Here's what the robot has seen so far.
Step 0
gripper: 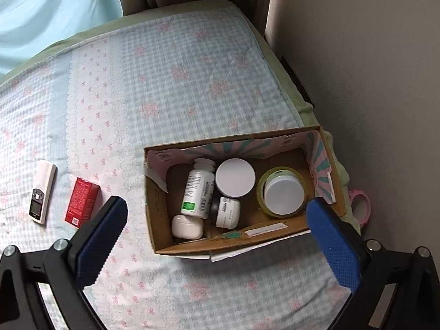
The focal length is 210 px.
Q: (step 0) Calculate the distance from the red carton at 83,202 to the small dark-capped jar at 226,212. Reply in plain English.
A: Around 286 mm, point to point.
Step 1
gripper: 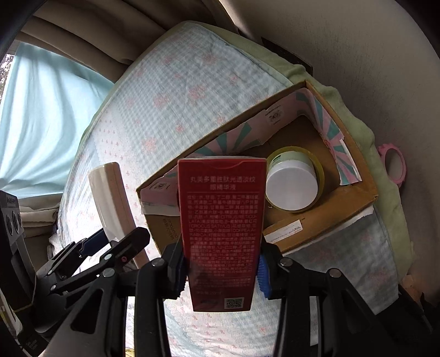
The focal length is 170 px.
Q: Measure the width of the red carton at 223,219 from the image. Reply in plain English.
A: Probably around 41 mm.
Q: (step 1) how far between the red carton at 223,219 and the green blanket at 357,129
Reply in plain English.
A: Just about 311 mm.
